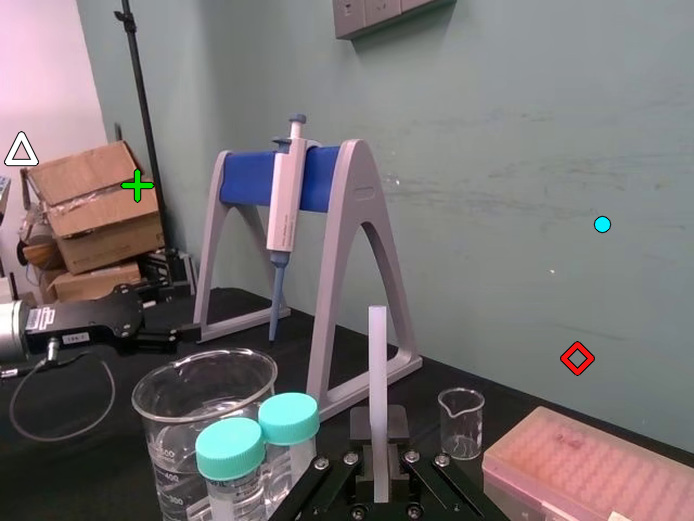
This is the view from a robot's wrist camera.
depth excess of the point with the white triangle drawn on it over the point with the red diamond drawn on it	142.1 cm
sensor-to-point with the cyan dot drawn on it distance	60.1 cm
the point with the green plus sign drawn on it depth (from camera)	169.3 cm
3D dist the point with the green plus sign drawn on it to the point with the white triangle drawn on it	91.4 cm
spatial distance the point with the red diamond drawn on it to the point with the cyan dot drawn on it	21.8 cm
